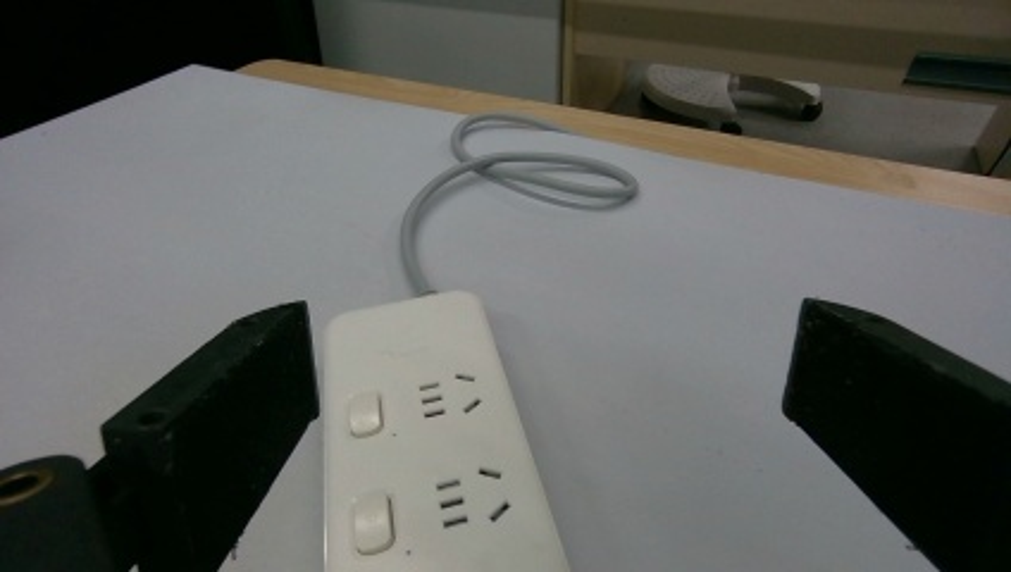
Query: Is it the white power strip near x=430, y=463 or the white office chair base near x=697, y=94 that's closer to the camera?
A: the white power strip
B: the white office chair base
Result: A: the white power strip
